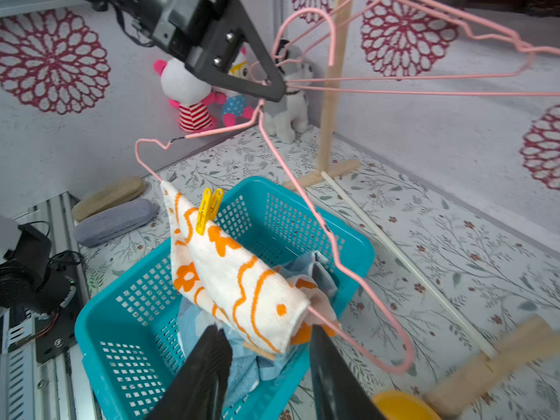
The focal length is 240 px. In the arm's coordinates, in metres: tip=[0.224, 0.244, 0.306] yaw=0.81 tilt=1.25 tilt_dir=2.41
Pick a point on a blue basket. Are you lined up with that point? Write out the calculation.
Blue basket: pixel (125, 324)
Where the gripper would land if lowered straight down: (283, 410)
Gap right in the picture: about -0.234 m
Gap up in the picture: about 0.100 m
Picture right, in the arm's axes = (cos(yaw), sin(yaw)) = (cos(0.81), sin(0.81)) = (0.689, 0.724)
Picture up, in the arm's axes = (-sin(yaw), cos(yaw)) = (-0.724, 0.689)
Move = gap right * picture right + gap up * picture up = -0.234 * (0.689, 0.724) + 0.100 * (-0.724, 0.689) = (-0.234, -0.101) m
Goal = tip + move = (0.224, 0.244) + (-0.234, -0.101) = (-0.010, 0.143) m
Distance to move = sqrt((-0.234)^2 + (-0.101)^2) = 0.255 m
Lined up (within 0.02 m)? 0.255 >= 0.02, so no
